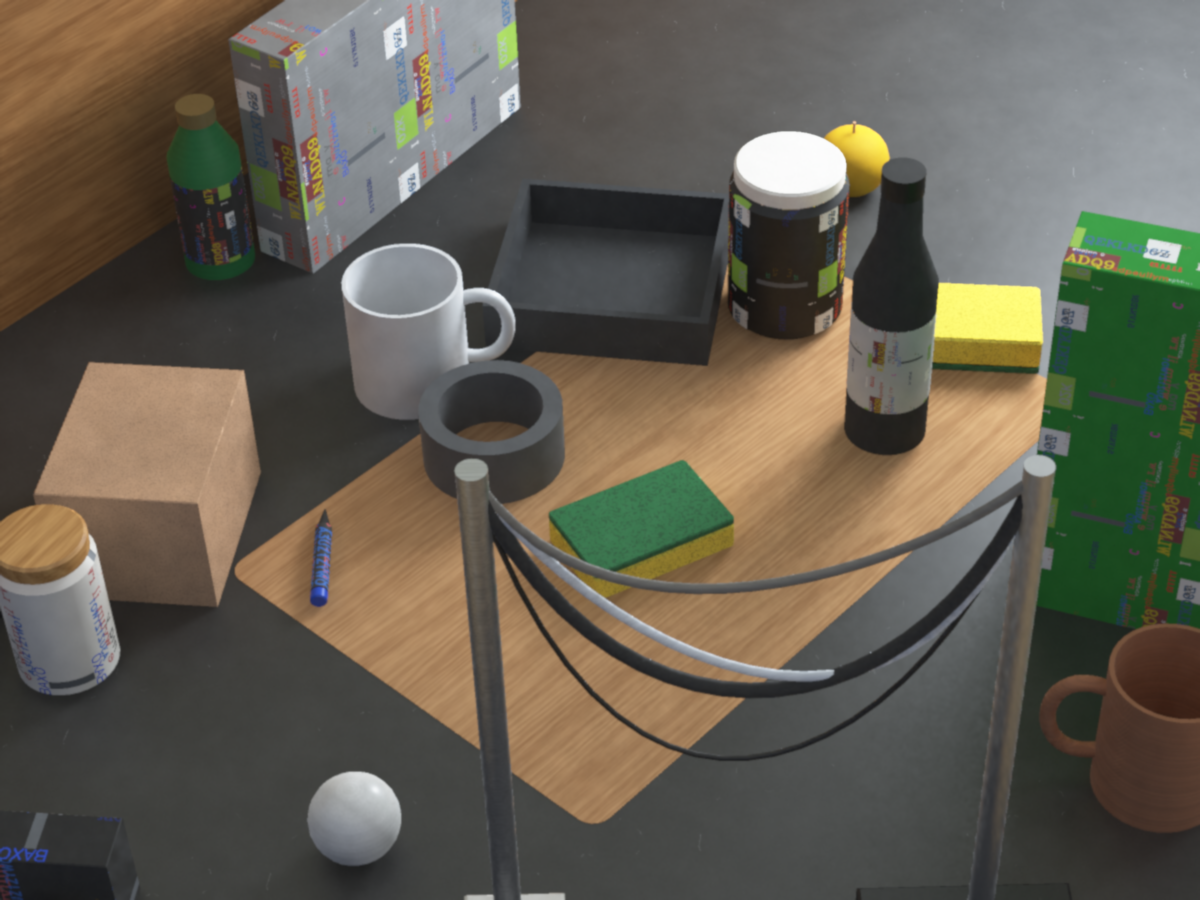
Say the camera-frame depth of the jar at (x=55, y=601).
approximately 4.9 ft
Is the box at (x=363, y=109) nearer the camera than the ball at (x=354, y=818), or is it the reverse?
the ball
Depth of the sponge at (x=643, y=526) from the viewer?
approximately 5.3 ft
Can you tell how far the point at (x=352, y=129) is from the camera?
approximately 6.1 ft
